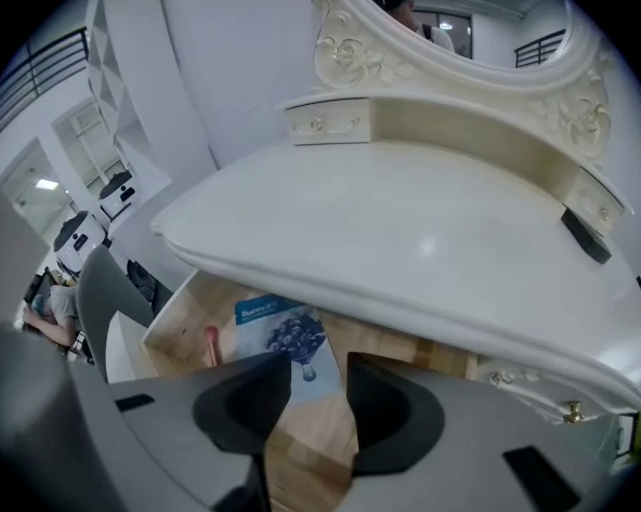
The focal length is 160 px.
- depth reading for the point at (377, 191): 5.3 in
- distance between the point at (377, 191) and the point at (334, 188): 1.5 in
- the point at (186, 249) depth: 5.0 in
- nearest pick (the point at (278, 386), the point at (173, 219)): the point at (278, 386)
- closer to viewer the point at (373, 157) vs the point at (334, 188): the point at (334, 188)
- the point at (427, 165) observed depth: 7.0 in
